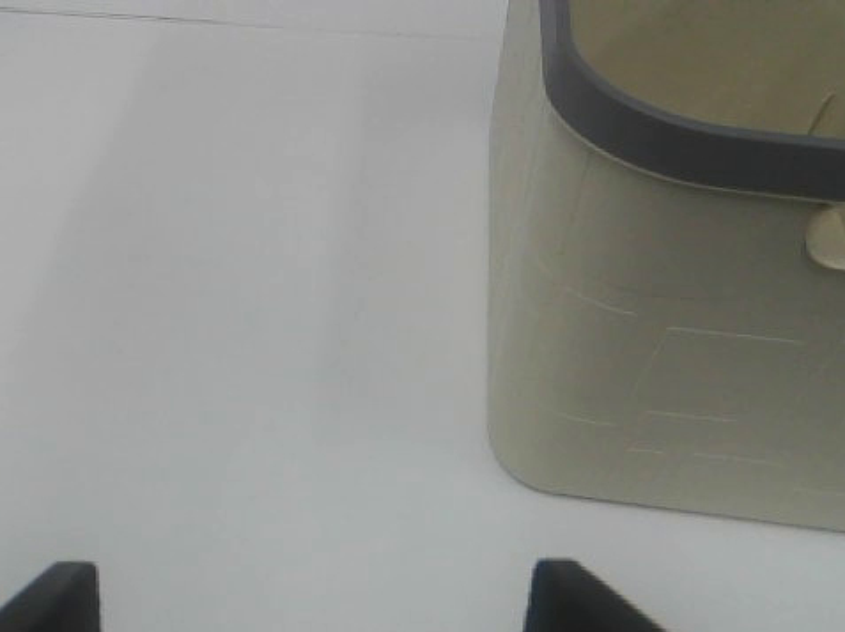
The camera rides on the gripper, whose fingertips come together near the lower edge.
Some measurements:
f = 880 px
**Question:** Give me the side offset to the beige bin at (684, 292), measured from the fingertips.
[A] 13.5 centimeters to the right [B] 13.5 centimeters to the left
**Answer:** [A] 13.5 centimeters to the right

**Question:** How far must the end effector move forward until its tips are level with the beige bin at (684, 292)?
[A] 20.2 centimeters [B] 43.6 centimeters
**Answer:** [A] 20.2 centimeters

